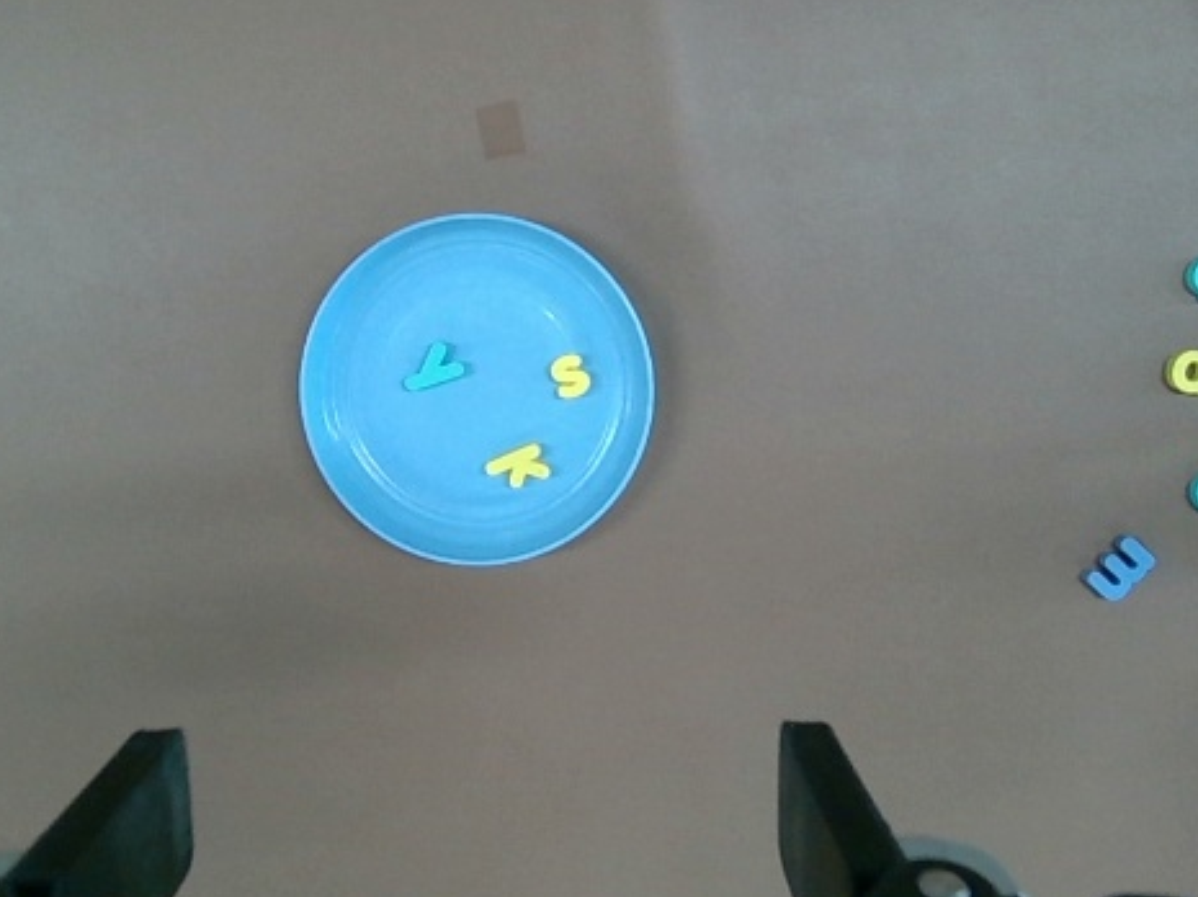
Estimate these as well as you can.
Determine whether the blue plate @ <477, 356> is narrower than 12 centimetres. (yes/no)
No
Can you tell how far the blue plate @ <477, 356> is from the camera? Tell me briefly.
Measured from the camera, the blue plate @ <477, 356> is 57.5 centimetres away.
